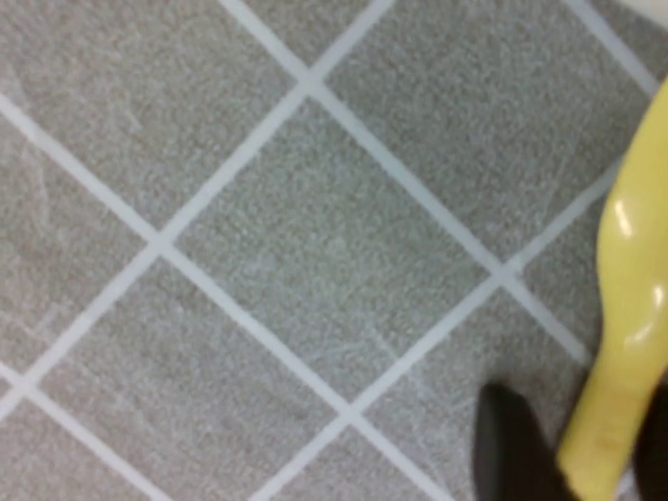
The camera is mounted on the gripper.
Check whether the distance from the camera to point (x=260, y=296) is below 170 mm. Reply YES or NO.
YES
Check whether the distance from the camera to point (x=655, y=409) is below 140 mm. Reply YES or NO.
YES
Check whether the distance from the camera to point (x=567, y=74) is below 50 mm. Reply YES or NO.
NO
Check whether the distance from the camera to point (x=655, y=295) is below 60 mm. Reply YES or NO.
NO
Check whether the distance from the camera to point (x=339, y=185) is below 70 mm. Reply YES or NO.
NO
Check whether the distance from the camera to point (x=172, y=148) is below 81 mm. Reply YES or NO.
NO
